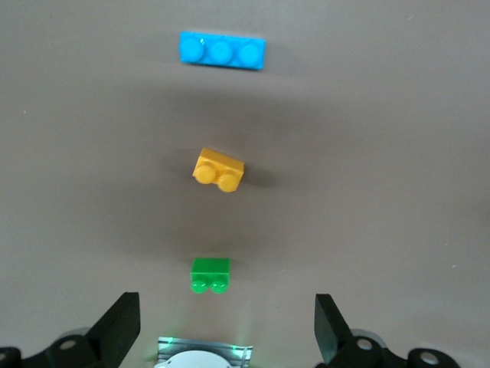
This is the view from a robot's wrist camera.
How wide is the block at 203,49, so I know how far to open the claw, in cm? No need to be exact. roughly 3 centimeters
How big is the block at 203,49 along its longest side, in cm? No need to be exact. Probably 9 centimeters.
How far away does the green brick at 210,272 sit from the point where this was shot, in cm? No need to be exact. Looks like 48 centimeters.
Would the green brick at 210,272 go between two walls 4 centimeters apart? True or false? false
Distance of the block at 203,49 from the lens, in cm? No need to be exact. About 32 centimeters.
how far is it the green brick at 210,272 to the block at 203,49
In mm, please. That's roughly 331 millimeters.
